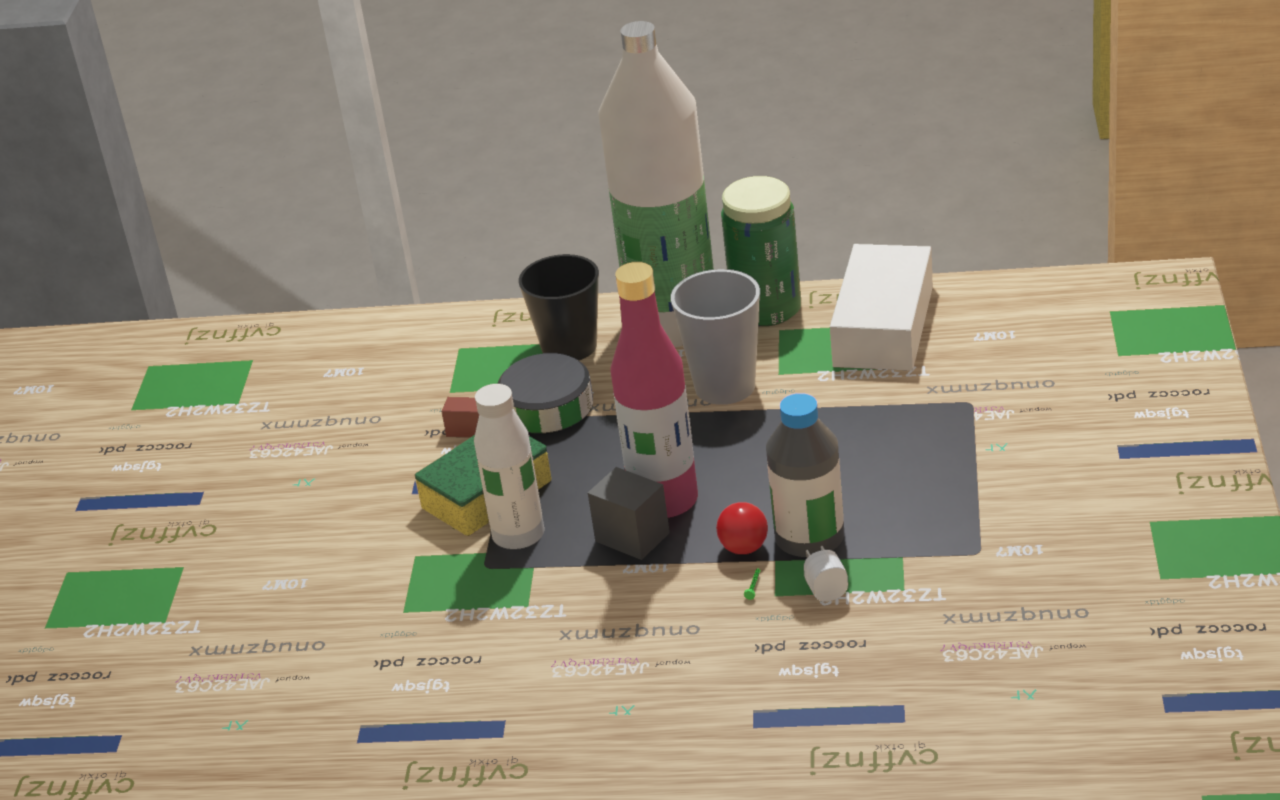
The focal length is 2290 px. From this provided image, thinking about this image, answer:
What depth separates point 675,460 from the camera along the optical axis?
1922 millimetres

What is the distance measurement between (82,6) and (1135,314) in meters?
1.56

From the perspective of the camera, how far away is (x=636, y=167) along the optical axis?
2.05 meters

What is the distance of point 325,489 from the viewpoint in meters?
2.04

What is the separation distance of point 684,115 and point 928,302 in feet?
1.03

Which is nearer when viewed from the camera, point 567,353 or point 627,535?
point 627,535

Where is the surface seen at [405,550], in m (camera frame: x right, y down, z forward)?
(-0.200, 0.129, 1.957)

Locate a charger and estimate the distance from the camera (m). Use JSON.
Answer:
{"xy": [825, 575], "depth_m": 1.827}

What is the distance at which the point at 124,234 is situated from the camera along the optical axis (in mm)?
3147

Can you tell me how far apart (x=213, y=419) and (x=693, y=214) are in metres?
0.49

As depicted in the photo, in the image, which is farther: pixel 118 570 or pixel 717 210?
pixel 717 210

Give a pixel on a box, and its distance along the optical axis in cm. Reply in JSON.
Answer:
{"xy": [882, 307], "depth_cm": 209.1}

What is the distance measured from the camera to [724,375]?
6.730 feet

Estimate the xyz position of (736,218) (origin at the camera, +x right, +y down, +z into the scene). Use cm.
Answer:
(8.9, -16.7, 210.2)

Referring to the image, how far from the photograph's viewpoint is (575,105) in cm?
428.2

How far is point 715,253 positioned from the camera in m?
3.82

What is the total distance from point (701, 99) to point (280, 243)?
83.3 centimetres

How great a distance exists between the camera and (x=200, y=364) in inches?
87.48

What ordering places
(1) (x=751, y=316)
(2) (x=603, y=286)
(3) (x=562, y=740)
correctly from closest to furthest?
1. (3) (x=562, y=740)
2. (1) (x=751, y=316)
3. (2) (x=603, y=286)
